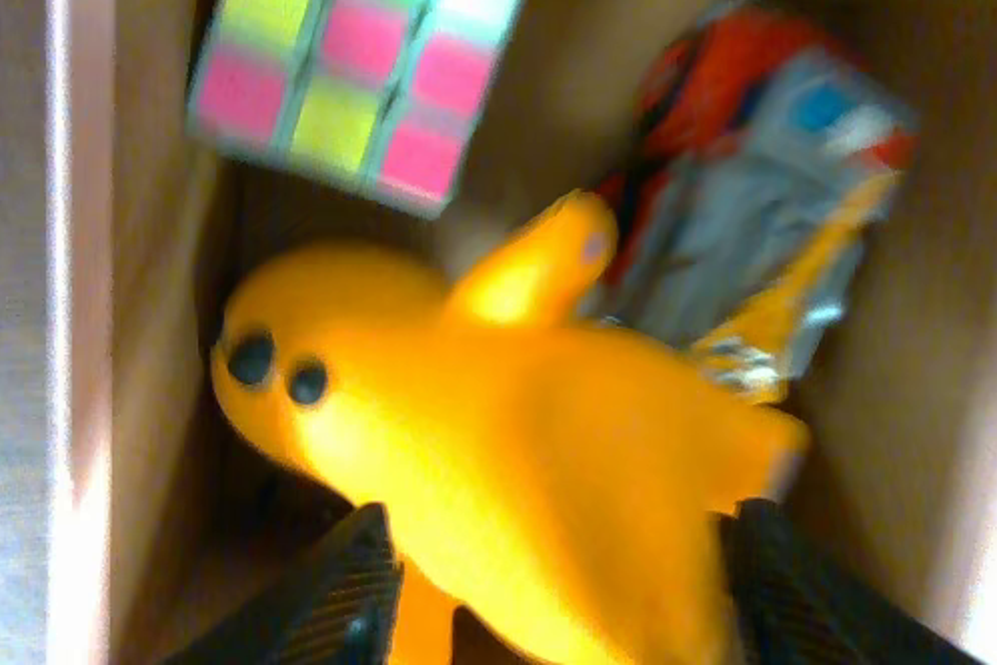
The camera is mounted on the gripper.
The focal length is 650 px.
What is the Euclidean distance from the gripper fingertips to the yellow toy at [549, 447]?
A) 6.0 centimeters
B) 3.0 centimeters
B) 3.0 centimeters
